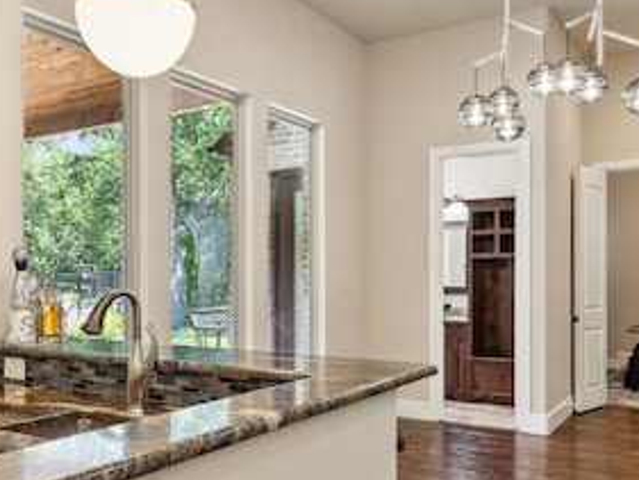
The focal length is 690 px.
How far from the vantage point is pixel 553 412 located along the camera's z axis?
572cm

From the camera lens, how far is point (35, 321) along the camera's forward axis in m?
2.61

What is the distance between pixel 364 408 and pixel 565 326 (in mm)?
4930

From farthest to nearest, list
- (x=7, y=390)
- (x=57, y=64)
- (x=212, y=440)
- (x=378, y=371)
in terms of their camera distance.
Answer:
(x=57, y=64), (x=7, y=390), (x=378, y=371), (x=212, y=440)

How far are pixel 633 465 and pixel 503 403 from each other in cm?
212

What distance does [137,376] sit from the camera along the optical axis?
1.97m

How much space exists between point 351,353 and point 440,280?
100 centimetres

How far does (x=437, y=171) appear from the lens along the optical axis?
20.1 ft

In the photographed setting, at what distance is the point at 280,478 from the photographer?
4.61 ft

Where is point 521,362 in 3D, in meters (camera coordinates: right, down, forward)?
(1.62, 1.01, 5.66)

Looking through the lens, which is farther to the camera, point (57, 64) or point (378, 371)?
point (57, 64)

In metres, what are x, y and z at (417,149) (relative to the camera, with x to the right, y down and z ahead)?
(0.84, -0.78, 6.22)

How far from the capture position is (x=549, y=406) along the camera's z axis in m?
5.65

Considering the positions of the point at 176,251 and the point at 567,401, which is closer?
the point at 176,251

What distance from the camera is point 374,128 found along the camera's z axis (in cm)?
646

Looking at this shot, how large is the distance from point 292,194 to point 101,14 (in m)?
3.44

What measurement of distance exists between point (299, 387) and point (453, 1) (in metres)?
4.62

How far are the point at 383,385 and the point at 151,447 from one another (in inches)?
32.0

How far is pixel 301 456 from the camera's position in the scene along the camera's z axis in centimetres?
148

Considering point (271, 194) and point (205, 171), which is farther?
point (271, 194)

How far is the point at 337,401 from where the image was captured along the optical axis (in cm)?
156

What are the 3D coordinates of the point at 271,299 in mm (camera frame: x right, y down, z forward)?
(-367, 452, 5129)

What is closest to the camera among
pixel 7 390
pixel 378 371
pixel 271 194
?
pixel 378 371
